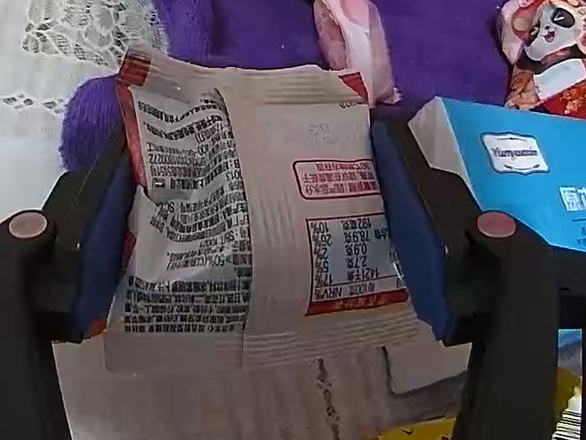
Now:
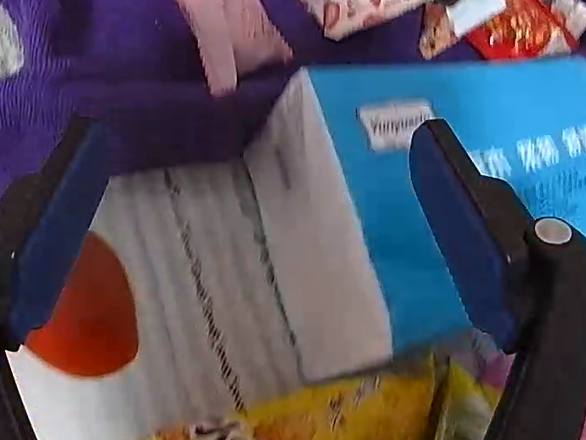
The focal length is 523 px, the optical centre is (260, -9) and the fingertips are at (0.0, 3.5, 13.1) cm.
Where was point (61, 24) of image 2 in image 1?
[213, 29]
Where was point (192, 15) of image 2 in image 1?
[336, 39]
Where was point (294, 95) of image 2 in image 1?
[426, 116]
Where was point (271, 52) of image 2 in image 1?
[388, 88]
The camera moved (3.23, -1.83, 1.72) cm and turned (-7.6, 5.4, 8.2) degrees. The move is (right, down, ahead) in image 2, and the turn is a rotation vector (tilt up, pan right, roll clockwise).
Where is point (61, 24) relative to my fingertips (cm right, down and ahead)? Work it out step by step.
Match in image 1: (213, 29)
Lens distortion: too large to triangulate
Depth by eye ≈ 16.0 cm
Right of the camera ≈ -6.4 cm
Down from the camera ≈ 1.0 cm
From the fingertips = (right, down, depth) − fingertips = (-6.4, 1.0, 16.0) − (0.0, 3.5, 13.1) = (-6.4, -2.5, 2.9) cm
Between the fingers? no
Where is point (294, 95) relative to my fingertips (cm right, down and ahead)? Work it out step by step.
Match in image 1: (426, 116)
Lens distortion: too large to triangulate
Depth by eye ≈ 15.1 cm
Right of the camera = (x − centre x) × depth ÷ focal length = (294 − 260) × 15.1 ÷ 523 = 1.0 cm
Down from the camera = (y − centre y) × depth ÷ focal length = (95 − (-9)) × 15.1 ÷ 523 = 3.0 cm
From the fingertips = (right, down, depth) − fingertips = (1.0, 3.0, 15.1) − (0.0, 3.5, 13.1) = (1.0, -0.5, 2.0) cm
Between the fingers? no
